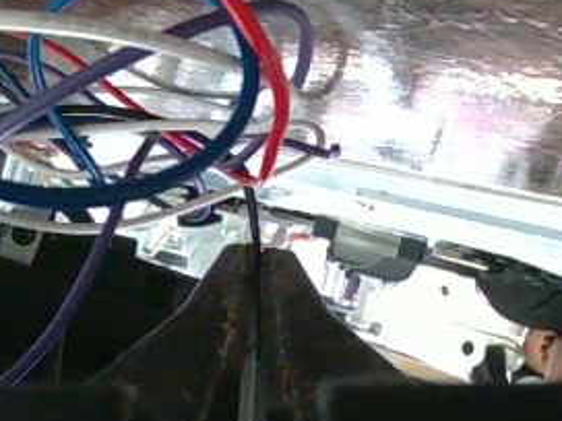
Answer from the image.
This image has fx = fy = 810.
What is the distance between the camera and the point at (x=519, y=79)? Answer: 106 mm
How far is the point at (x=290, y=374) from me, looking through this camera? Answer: 86 mm
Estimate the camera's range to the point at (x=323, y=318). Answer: 105 mm
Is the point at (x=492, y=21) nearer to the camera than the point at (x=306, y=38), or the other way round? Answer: The point at (x=492, y=21)
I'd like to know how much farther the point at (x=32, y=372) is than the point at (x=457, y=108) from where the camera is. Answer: 48 mm
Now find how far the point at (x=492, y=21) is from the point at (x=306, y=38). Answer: 32 mm
